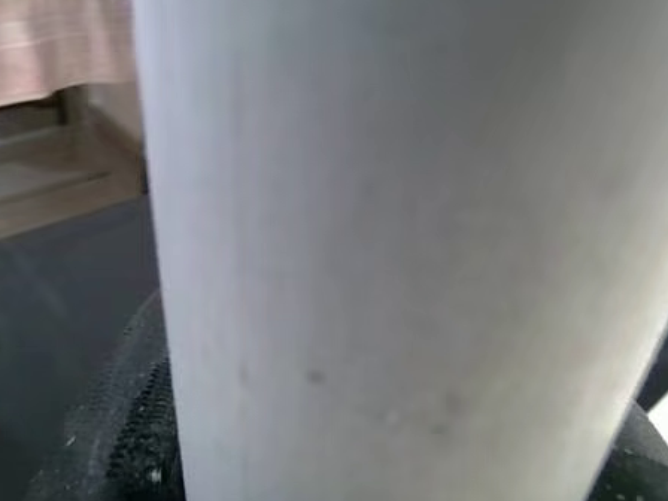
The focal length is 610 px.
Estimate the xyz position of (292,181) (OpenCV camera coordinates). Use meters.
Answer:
(-0.003, -0.005, 0.045)

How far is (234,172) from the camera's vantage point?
4.6cm

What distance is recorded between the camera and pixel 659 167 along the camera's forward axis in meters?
0.05

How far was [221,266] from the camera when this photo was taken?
0.167 ft

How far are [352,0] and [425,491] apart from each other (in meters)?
0.04

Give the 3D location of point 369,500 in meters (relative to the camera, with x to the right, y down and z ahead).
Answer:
(0.003, 0.024, 0.060)

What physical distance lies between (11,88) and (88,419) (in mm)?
1090

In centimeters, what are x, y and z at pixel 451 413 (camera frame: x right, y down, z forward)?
(1.0, 1.4, 5.5)

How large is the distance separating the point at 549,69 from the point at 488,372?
1.00 inches

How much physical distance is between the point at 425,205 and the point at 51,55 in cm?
112.2

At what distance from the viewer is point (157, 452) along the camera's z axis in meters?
0.06

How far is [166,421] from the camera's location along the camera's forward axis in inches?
2.48

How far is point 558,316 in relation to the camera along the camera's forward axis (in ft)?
0.17

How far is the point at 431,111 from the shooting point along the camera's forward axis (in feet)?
0.14

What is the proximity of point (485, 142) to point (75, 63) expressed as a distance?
114.3cm

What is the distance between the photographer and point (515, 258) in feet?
0.16

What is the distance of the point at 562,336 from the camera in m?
0.05
